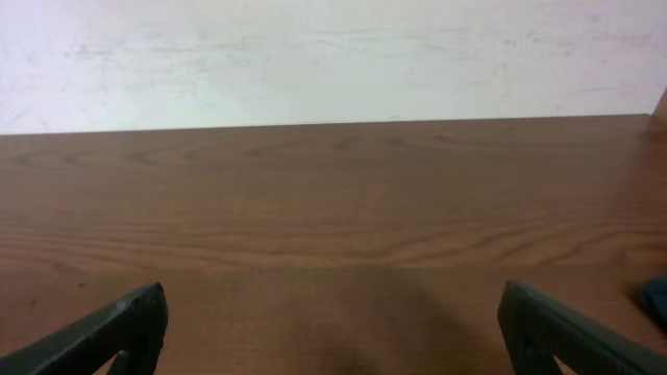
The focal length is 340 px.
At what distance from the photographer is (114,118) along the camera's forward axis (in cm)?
62.0

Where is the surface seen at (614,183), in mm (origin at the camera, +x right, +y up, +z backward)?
(356, 3, -420)

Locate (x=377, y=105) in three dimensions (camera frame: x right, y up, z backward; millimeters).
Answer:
(82, 140, -588)

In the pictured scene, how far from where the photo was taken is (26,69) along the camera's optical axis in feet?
1.888

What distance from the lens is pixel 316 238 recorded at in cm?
36.5

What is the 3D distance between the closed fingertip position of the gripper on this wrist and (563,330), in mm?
55

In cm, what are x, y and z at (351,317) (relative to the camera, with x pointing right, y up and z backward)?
(1.8, -11.0, -28.2)

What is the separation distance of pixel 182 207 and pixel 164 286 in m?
0.126

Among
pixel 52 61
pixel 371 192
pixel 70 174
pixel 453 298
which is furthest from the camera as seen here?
pixel 52 61

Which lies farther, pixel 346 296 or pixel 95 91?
pixel 95 91

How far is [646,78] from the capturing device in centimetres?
54.6

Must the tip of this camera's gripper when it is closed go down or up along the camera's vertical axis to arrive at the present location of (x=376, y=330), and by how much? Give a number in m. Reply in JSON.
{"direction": "down", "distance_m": 0.081}

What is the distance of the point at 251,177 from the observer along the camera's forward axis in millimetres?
472

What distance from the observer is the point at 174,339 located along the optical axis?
0.892 feet

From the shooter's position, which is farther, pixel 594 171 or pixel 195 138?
pixel 195 138

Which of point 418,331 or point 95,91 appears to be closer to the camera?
point 418,331

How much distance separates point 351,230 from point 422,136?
25.7cm

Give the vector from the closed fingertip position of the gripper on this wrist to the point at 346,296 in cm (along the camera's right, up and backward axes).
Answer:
(1.4, -6.3, -20.4)

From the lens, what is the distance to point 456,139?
54.1 cm

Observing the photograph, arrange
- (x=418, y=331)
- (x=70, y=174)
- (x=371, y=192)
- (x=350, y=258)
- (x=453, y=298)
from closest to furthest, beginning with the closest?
(x=418, y=331)
(x=453, y=298)
(x=350, y=258)
(x=371, y=192)
(x=70, y=174)

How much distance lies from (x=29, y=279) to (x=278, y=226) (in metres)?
0.250

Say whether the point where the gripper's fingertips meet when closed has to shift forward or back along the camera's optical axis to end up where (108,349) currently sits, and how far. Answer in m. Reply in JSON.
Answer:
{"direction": "back", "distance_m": 0.023}

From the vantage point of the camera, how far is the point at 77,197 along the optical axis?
0.453 m

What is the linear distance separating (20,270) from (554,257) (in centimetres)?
53.7

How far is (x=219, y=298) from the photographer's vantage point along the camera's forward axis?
0.996ft

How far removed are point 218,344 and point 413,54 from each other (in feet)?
1.589

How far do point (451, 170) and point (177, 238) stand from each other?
0.359 m
